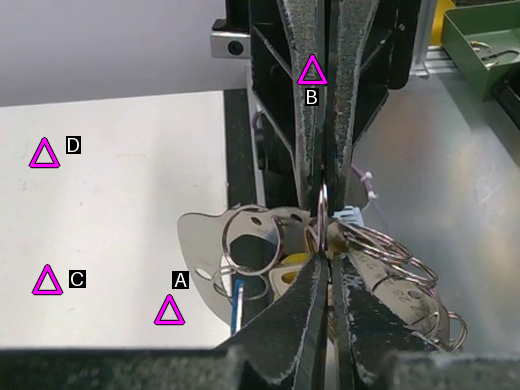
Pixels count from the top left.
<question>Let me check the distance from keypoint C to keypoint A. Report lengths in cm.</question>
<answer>approximately 14.6 cm</answer>
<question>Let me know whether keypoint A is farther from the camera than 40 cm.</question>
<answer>yes</answer>
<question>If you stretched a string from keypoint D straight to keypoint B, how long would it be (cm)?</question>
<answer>approximately 68.8 cm</answer>
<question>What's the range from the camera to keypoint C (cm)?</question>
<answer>approximately 59.3 cm</answer>
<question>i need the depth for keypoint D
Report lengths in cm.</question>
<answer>approximately 74.7 cm</answer>
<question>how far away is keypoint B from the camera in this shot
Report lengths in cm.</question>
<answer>approximately 13.2 cm</answer>
